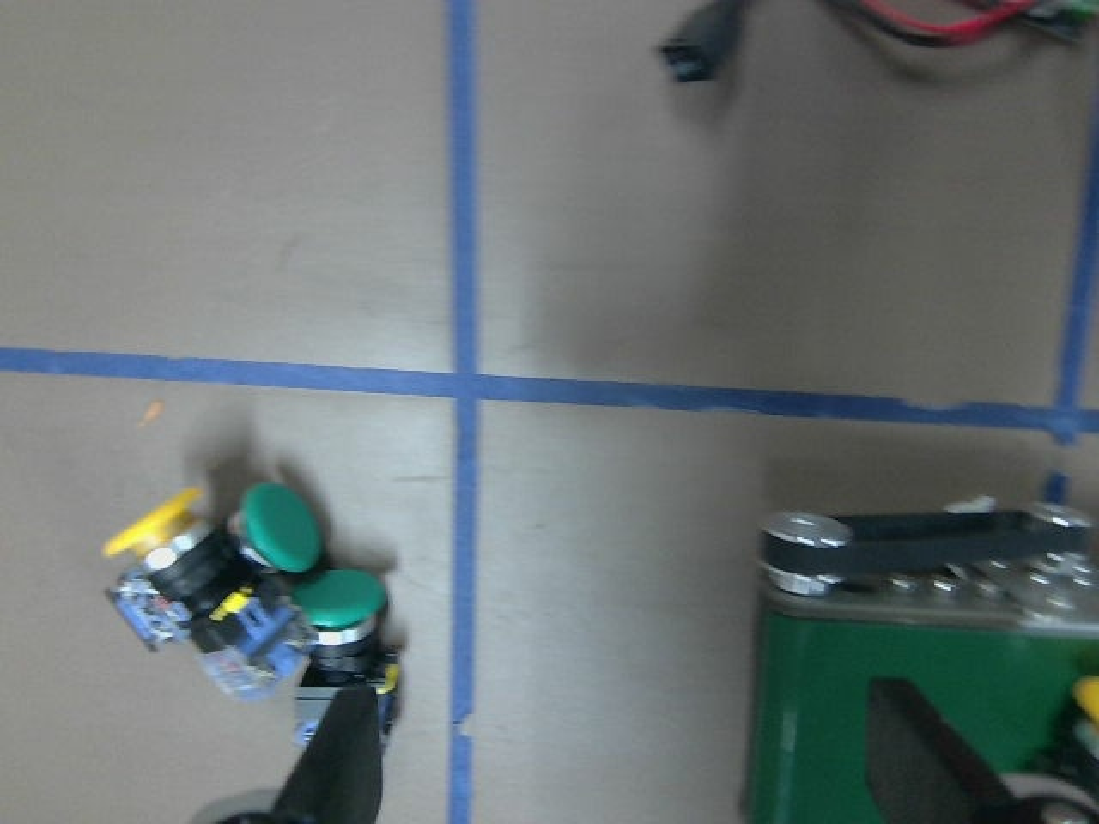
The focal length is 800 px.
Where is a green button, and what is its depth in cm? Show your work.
Position in the image: (280, 524)
Edges: (247, 492), (315, 560)
Size in pixels = √((315 - 247)² + (560 - 492)²) = 96 px
True size ≈ 3.8 cm
Distance from the camera = focal length × true size / size in pixels = 800 × 3.8 / 96 = 31.7 cm
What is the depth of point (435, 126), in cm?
30.1
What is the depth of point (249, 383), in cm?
32.5
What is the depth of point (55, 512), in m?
0.340
